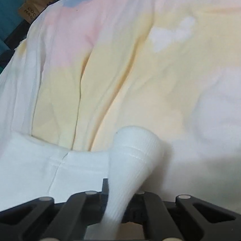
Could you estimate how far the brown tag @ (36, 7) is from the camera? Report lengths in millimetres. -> 1105 millimetres
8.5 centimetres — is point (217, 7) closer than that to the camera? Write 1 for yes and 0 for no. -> 0
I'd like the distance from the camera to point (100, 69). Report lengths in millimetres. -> 251 millimetres
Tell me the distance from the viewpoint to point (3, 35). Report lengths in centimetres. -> 129.6 centimetres
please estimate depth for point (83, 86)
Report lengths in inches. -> 9.9 inches
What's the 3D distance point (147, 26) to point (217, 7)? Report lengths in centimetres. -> 9.5 centimetres
